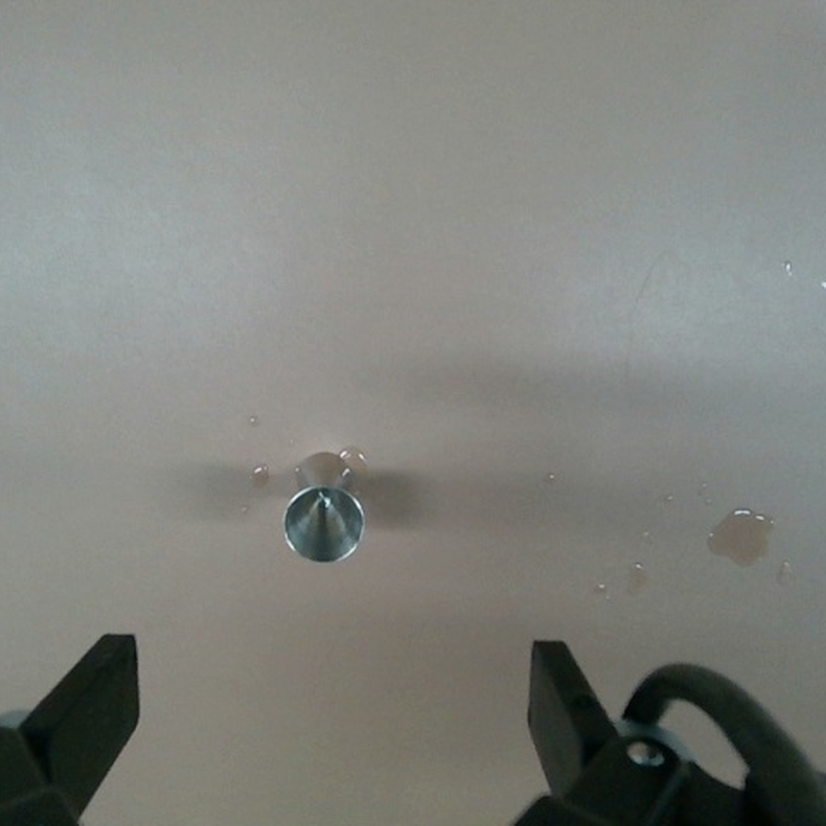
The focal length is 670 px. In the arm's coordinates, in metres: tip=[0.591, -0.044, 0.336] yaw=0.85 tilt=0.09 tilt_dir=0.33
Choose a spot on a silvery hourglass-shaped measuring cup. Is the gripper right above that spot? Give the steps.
Silvery hourglass-shaped measuring cup: pixel (324, 520)
Spot straight below the gripper: (327, 443)
Gap right in the picture ≈ -0.003 m
Gap up in the picture ≈ -0.028 m
Picture right, in the arm's axes = (cos(yaw), sin(yaw)) = (cos(0.85), sin(0.85)) = (0.660, 0.751)
Picture up, in the arm's axes = (-sin(yaw), cos(yaw)) = (-0.751, 0.660)
Move = gap right × picture right + gap up × picture up = -0.003 × (0.660, 0.751) + (-0.028) × (-0.751, 0.660) = (0.019, -0.021) m
Target = tip + move = (0.591, -0.044) + (0.019, -0.021) = (0.610, -0.065) m
Distance to move = √(0.019² + (-0.021)²) = 0.028 m
Lined up (within 0.02 m)? 0.028 ≥ 0.02, so no
